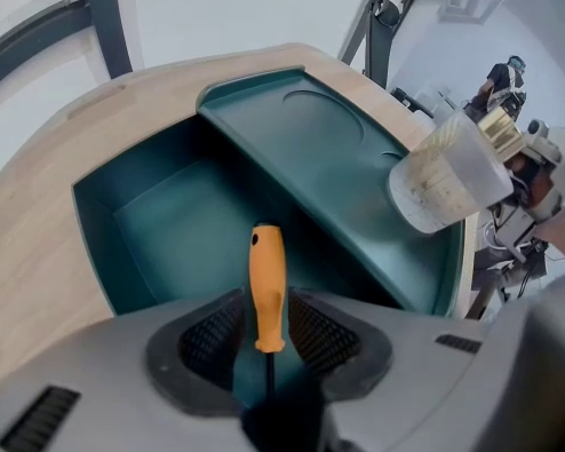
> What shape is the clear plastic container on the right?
Roughly cylindrical
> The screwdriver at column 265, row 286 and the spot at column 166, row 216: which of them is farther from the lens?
spot at column 166, row 216
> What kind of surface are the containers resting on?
They are resting on a light wooden tabletop.
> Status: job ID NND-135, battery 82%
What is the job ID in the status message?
The job ID is NND-135.
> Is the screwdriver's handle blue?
No, the screwdriver's handle is orange.
